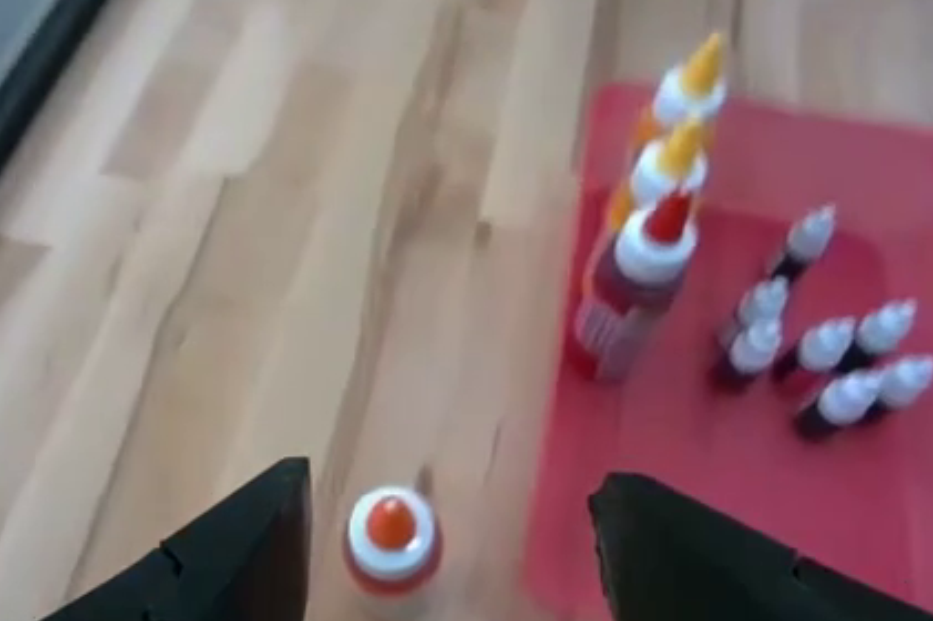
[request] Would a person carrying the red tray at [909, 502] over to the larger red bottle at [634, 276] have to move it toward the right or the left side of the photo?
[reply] left
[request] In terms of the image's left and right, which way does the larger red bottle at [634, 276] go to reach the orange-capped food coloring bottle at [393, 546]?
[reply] left
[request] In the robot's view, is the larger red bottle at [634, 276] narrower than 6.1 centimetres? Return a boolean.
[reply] true
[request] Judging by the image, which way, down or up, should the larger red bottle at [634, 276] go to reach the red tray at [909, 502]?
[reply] down
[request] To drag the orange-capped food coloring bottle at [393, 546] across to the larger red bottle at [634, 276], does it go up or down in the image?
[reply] up
